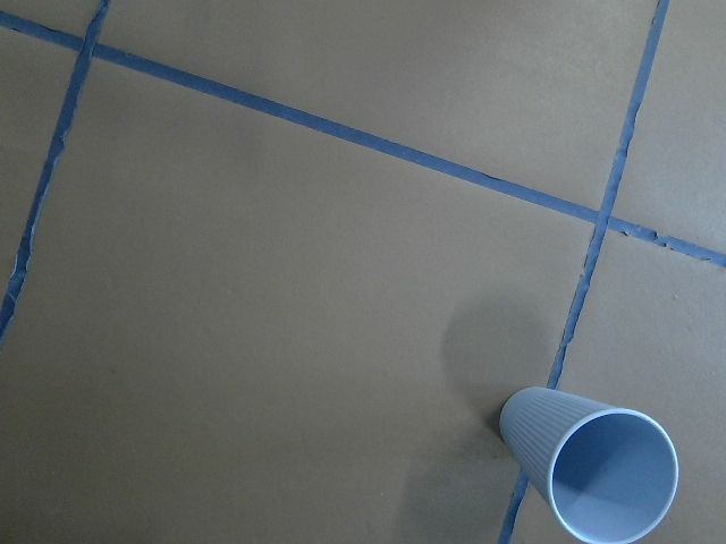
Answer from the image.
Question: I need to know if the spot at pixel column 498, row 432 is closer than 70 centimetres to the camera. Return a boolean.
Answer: true

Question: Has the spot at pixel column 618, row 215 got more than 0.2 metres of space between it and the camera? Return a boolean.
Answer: true

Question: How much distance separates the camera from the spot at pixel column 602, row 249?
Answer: The depth is 41.8 centimetres.

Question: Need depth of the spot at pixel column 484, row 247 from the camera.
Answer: It's 40.5 centimetres away.

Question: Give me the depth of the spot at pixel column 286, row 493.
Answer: Around 39.1 centimetres.

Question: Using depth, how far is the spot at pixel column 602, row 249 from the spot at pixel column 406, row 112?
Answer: 18.9 centimetres

